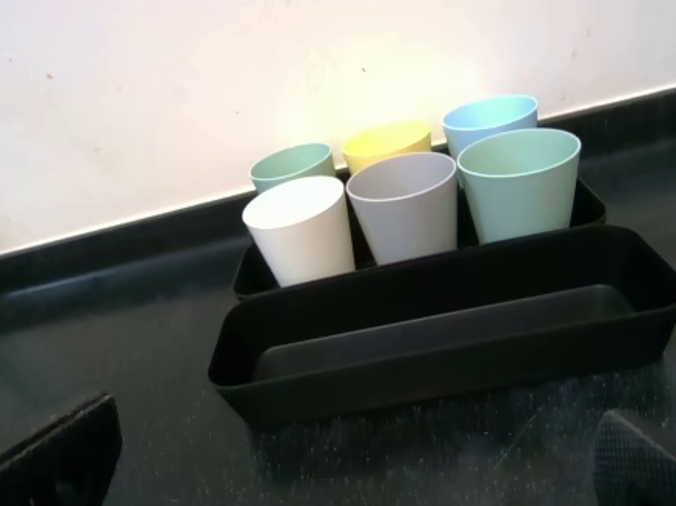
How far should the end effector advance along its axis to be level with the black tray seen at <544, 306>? 21.6 centimetres.
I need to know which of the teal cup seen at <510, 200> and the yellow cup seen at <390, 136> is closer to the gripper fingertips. The teal cup.
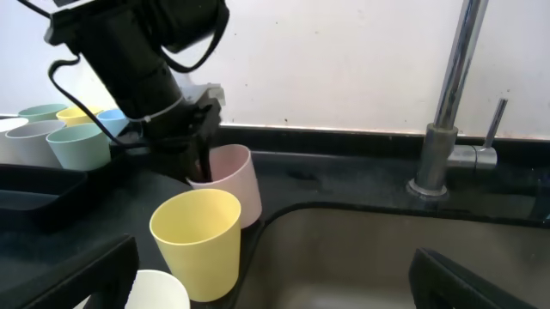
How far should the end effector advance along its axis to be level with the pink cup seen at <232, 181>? 17.8 centimetres.
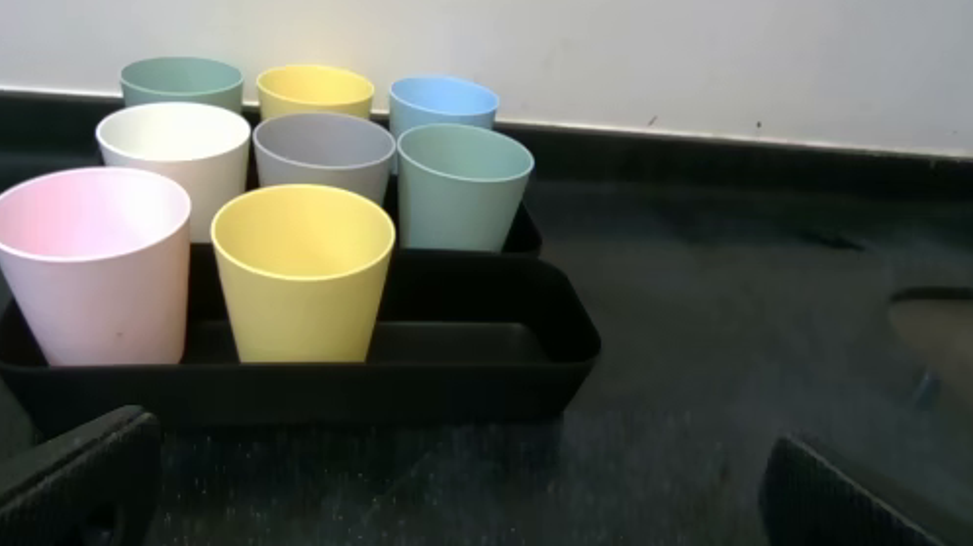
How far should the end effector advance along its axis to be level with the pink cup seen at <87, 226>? 17.2 centimetres.
